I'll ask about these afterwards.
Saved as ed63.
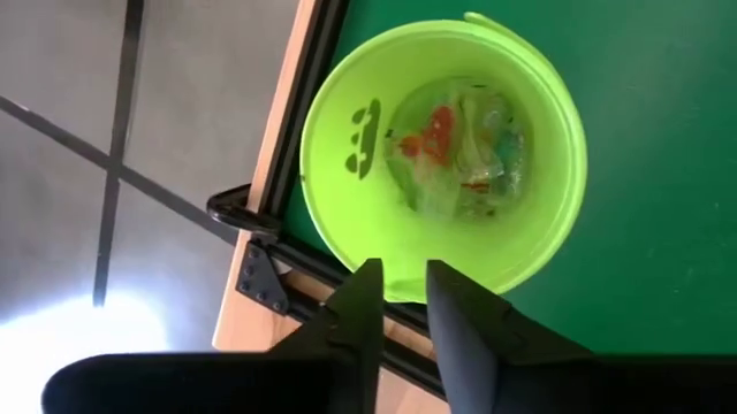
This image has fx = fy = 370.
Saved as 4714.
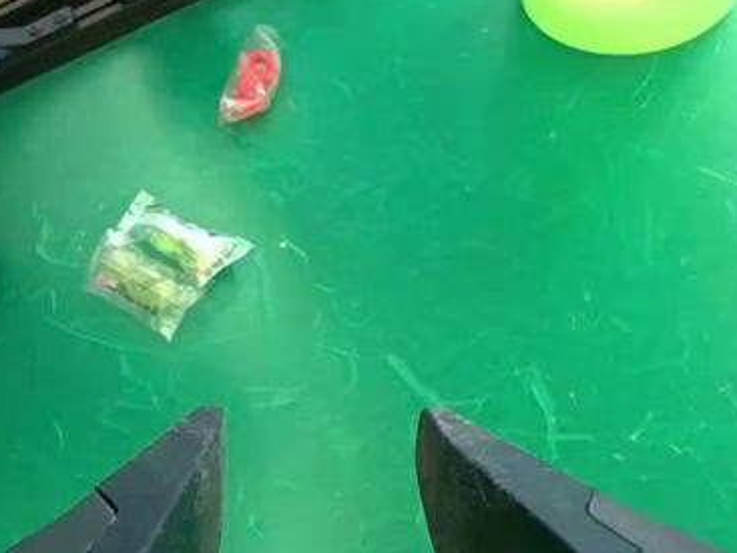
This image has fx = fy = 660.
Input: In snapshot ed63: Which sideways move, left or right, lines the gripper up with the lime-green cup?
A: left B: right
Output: B
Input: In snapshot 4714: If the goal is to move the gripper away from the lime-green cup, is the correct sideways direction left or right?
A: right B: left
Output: B
